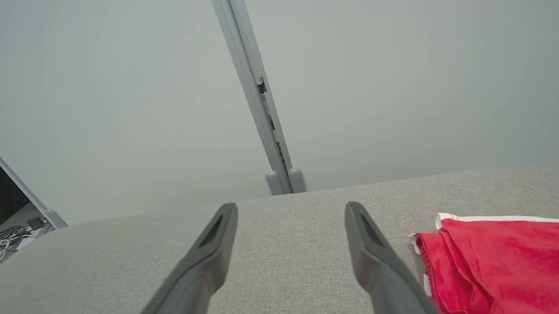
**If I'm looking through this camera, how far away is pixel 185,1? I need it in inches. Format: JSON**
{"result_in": 24.8}

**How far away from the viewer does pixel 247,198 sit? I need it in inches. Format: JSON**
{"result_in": 34.0}

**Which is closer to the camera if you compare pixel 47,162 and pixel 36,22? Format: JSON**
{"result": "pixel 36,22"}

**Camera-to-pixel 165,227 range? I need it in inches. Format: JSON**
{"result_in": 18.1}

